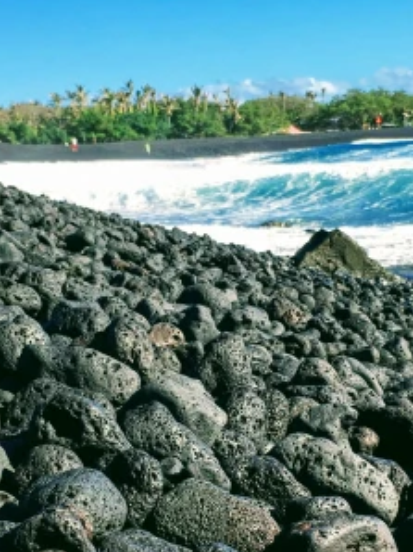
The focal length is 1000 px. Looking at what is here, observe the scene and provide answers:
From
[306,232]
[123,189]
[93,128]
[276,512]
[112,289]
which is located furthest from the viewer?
[93,128]

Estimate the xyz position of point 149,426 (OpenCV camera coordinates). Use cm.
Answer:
(-29, 75, 495)

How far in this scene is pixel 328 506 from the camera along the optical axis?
4.54 m

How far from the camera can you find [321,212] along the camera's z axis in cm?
3110

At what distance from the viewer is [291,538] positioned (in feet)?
13.3

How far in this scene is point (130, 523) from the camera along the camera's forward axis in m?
4.37

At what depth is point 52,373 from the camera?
18.7 feet

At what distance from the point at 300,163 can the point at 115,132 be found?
2354cm

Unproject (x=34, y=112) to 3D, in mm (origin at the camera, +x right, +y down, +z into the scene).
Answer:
(-13138, -12449, 77222)

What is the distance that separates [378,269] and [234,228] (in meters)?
10.2

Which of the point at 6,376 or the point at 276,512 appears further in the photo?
the point at 6,376

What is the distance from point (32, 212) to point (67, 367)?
824 centimetres

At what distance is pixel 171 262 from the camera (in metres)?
12.0

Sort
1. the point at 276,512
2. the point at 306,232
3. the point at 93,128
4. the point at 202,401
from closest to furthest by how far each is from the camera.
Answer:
the point at 276,512 < the point at 202,401 < the point at 306,232 < the point at 93,128

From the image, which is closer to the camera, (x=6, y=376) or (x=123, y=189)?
(x=6, y=376)

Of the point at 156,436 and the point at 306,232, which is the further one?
the point at 306,232

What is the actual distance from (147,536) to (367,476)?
5.04 feet

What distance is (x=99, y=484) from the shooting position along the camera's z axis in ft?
13.8

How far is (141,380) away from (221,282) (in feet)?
16.8

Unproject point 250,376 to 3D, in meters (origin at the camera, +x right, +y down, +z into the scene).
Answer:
(0.30, 0.67, 6.63)

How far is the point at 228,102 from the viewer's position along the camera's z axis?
8033 cm

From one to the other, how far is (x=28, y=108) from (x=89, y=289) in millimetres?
71996

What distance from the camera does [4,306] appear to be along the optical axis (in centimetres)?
755
